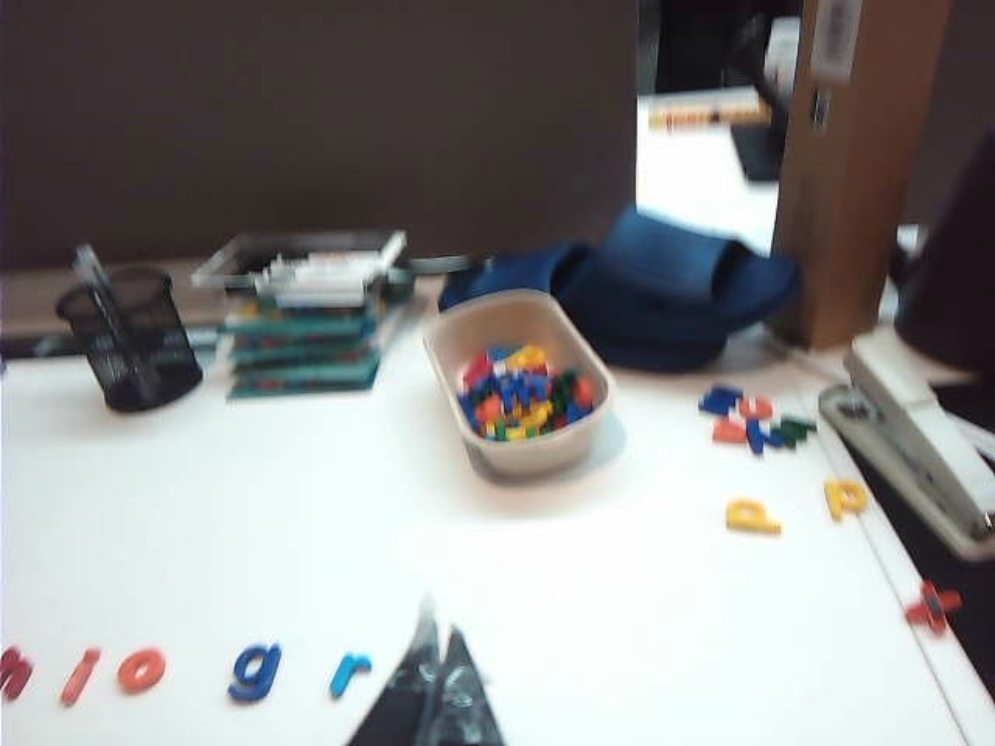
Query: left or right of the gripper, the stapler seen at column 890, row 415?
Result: right
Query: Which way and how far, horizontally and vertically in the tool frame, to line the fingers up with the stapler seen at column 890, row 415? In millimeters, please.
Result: right 249; down 181
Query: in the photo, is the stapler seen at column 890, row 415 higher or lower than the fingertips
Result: higher
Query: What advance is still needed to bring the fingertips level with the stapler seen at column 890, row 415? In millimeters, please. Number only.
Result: 317
